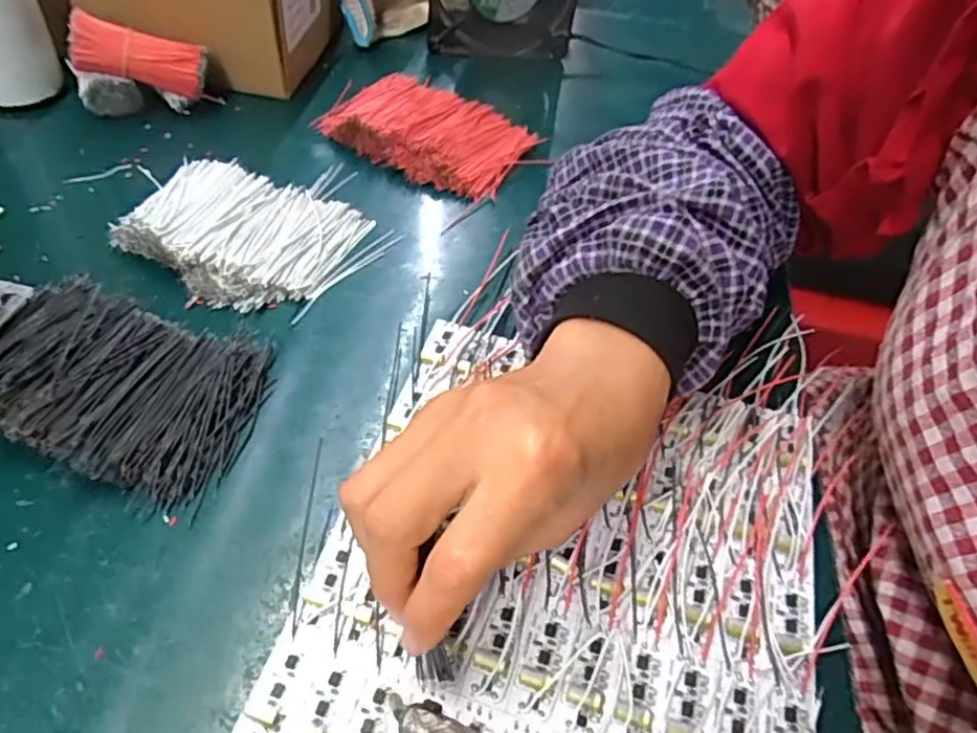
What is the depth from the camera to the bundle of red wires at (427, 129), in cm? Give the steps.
Opposite edges: (334, 105), (512, 169)
Physical size across the view: about 13.7 cm
Apparent size = sqrt((512 - 334)^2 + (169 - 105)^2) = 189 px
Focal length: about 650 px
Distance from the camera = focal length * physical size / apparent size = 650 * 13.7 / 189 = 47.1 cm
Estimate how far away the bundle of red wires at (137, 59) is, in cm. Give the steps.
Opposite edges: (68, 37), (205, 80)
Physical size across the view: about 10.1 cm
Apparent size = sqrt((205 - 68)^2 + (80 - 37)^2) = 144 px
Distance from the camera = focal length * physical size / apparent size = 650 * 10.1 / 144 = 45.6 cm
